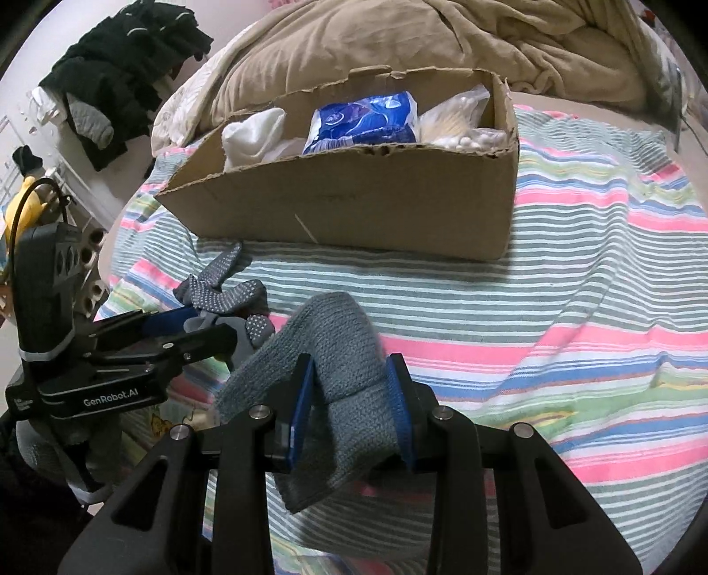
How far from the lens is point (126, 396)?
9.3 centimetres

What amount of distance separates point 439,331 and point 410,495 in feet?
0.28

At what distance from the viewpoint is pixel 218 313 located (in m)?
0.17

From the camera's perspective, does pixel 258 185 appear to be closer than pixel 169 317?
Yes

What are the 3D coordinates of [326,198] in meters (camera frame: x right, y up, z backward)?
(-0.011, 0.044, -0.126)

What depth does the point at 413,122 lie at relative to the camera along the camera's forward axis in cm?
13.3

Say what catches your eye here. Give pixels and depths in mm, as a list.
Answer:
- striped bed sheet (575, 310): 96 mm
- plain grey sock (336, 354): 117 mm
- cardboard box (354, 208): 126 mm

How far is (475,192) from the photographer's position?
3.59 inches

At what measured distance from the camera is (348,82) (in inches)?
6.62

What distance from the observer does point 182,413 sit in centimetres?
15.8

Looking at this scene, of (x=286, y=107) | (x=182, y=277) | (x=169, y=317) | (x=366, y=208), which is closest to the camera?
(x=366, y=208)

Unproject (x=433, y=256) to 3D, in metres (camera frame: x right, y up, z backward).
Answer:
(0.046, 0.018, -0.143)

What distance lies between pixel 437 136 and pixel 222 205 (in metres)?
0.14

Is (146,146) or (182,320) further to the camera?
(146,146)

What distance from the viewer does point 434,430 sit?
0.238 feet

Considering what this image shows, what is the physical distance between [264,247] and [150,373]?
4.63 inches

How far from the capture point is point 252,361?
0.12 meters

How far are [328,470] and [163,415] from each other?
0.15 meters
